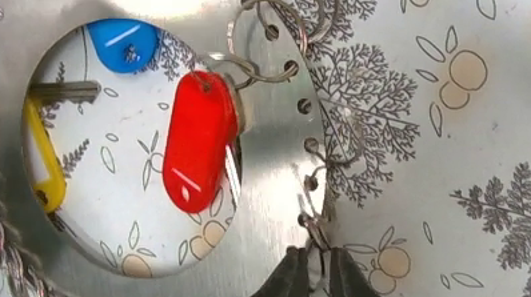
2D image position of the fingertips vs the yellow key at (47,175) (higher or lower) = lower
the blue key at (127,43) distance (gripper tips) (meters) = 0.09
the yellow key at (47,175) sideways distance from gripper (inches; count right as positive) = -4
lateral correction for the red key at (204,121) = left
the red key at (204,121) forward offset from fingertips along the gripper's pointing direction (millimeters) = 38
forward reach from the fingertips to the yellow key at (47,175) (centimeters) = 5
